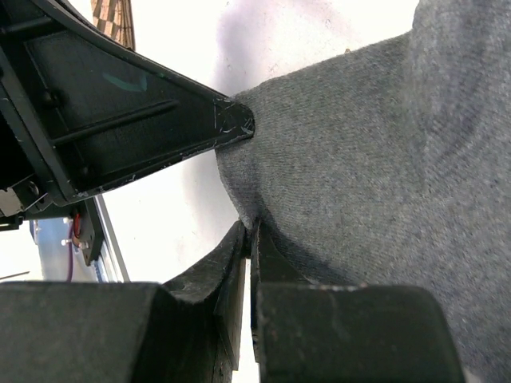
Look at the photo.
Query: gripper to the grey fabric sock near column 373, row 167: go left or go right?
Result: Hmm, right.
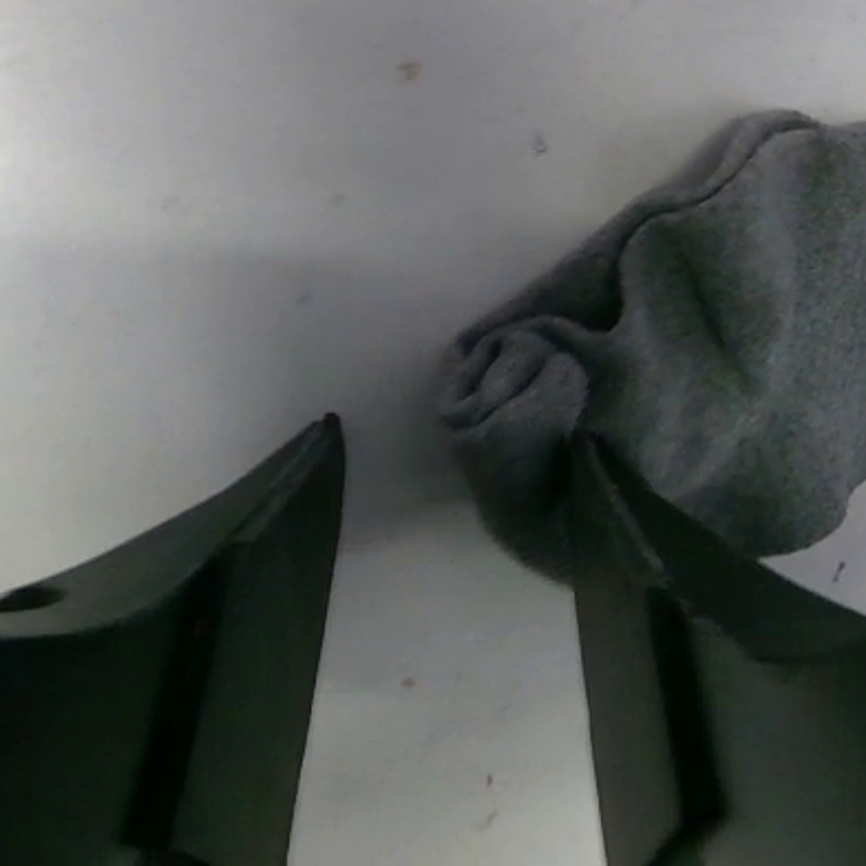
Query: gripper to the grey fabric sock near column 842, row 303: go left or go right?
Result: Hmm, right.
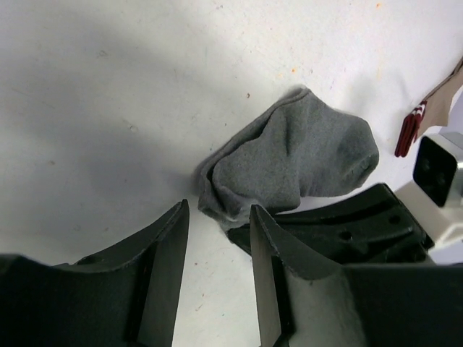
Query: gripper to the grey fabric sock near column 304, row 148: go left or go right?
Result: Hmm, right.
